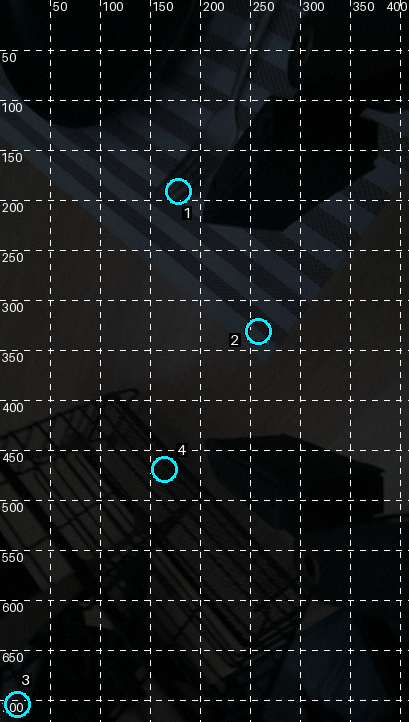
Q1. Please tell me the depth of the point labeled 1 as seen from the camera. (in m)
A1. 0.247 meters

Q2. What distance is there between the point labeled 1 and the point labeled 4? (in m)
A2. 0.213 meters

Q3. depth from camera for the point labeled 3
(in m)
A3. 0.281 meters

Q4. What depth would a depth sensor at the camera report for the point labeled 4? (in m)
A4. 0.309 meters

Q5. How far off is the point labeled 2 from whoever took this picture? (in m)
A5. 0.240 meters

